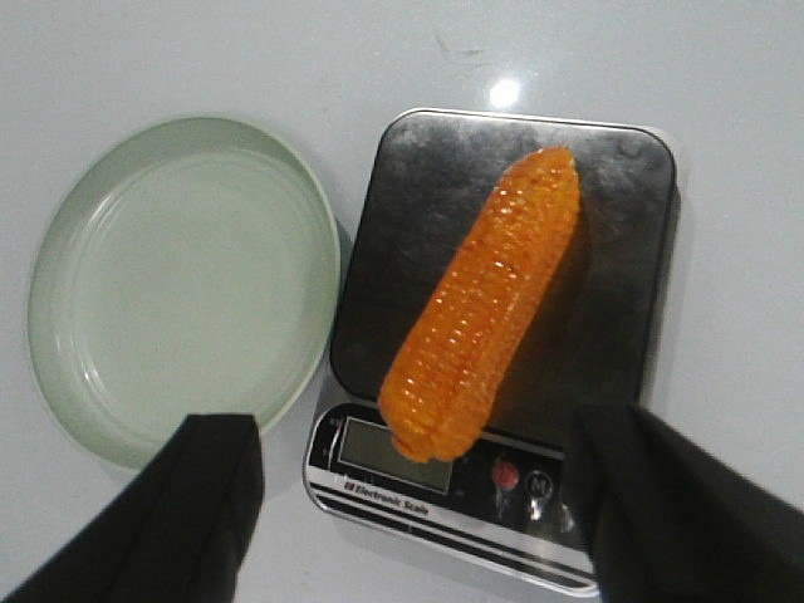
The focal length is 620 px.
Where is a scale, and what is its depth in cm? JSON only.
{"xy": [490, 508], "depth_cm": 27.0}
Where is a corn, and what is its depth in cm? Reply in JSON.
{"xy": [445, 376], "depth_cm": 23.3}
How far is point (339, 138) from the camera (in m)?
0.35
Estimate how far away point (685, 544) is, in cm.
7.9
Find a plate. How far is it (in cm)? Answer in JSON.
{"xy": [189, 266], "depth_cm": 35.9}
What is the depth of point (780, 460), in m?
0.26
